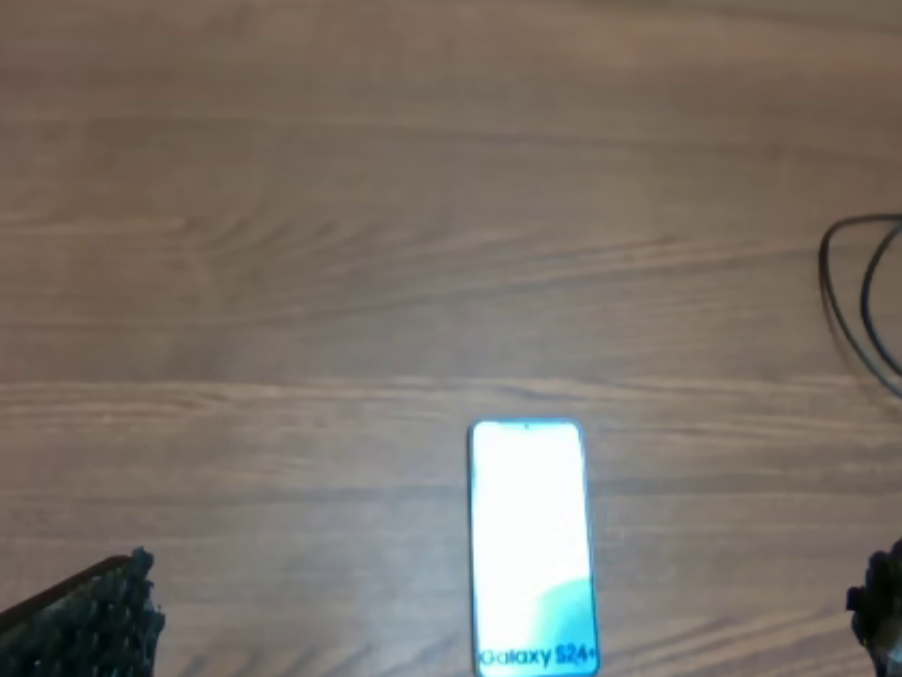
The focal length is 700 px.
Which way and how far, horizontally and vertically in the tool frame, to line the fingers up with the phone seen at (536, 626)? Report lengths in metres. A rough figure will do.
right by 0.03 metres, then down by 0.26 metres

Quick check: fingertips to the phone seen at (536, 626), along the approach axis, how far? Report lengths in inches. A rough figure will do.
about 9 inches

